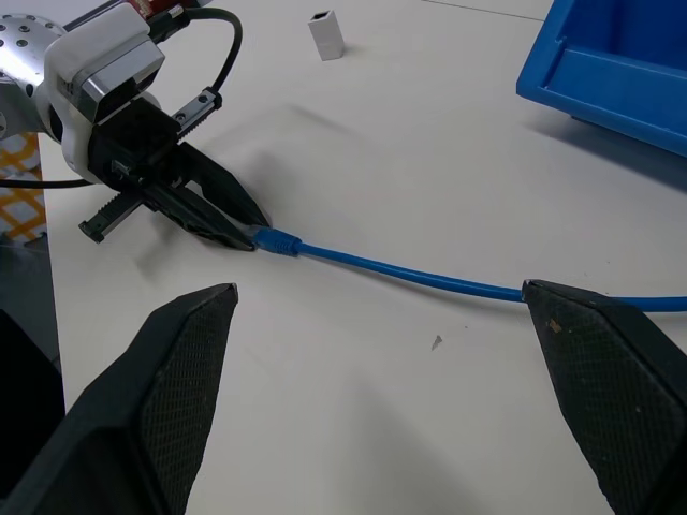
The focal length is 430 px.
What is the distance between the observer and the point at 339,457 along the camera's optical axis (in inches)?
6.44

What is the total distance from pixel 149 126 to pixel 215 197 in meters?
0.055

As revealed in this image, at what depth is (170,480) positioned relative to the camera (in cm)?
6.3

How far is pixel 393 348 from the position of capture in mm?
185

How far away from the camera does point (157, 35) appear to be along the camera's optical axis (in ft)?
0.738

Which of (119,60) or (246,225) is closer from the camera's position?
(119,60)

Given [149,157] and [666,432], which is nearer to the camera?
[666,432]

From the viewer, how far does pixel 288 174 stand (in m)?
0.288

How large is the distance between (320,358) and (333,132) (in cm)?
17.4

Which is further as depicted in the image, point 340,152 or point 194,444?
point 340,152

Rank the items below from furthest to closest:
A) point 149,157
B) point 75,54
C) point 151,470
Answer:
point 149,157
point 75,54
point 151,470

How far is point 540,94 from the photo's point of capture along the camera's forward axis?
0.694 feet

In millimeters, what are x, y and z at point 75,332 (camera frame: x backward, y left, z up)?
(-262, 164, -46)

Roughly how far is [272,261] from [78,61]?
130 mm

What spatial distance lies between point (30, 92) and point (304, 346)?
0.214m

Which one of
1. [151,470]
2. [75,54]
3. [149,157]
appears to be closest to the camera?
[151,470]

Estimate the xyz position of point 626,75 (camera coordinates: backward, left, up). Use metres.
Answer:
(-0.182, -0.125, 0.079)

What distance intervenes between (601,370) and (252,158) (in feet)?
0.924

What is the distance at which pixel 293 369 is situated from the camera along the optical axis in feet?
0.638

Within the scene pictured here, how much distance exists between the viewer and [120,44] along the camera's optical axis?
0.193 m

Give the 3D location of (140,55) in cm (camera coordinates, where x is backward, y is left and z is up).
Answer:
(-19.9, 9.4, 9.6)

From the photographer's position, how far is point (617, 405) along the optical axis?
2.65 inches

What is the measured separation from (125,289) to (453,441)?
219 millimetres
